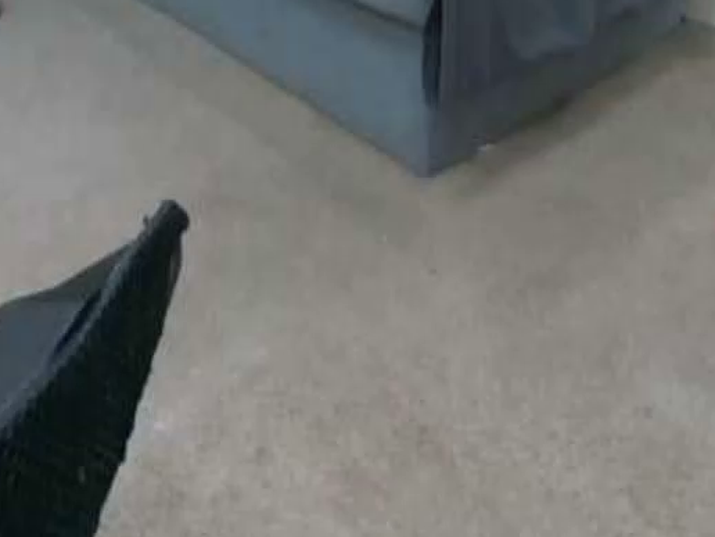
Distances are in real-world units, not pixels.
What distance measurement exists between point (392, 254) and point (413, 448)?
251 millimetres

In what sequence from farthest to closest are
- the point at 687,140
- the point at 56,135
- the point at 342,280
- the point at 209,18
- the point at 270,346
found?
the point at 209,18 > the point at 56,135 > the point at 687,140 > the point at 342,280 > the point at 270,346

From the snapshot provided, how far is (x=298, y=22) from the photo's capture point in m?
1.052

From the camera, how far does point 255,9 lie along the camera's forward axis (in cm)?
114.1

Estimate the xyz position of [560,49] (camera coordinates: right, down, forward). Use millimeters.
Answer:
(293, -235, 945)

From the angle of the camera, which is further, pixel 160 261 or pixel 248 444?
pixel 248 444

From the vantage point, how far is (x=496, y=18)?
2.751ft

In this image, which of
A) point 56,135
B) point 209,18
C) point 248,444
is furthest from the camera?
point 209,18

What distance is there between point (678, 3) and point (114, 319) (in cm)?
137.7

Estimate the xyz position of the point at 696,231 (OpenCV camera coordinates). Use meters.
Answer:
(0.438, -0.035, 0.831)

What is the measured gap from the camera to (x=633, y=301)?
0.746 metres

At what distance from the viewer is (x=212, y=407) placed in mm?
681

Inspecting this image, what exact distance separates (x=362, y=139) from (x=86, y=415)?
954 mm

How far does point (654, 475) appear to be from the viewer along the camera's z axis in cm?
58.5

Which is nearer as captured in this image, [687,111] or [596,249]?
[596,249]

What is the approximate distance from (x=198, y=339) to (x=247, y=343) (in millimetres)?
54

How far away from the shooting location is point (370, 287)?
2.597 ft

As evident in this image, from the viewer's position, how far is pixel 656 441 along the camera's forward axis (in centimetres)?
60.9

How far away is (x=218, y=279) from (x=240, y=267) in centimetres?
3.0

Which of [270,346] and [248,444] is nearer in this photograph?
[248,444]

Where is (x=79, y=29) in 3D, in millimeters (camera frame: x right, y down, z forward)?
(-551, -357, 1397)

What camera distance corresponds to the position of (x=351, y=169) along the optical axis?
97.7cm

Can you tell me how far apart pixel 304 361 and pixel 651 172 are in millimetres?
551
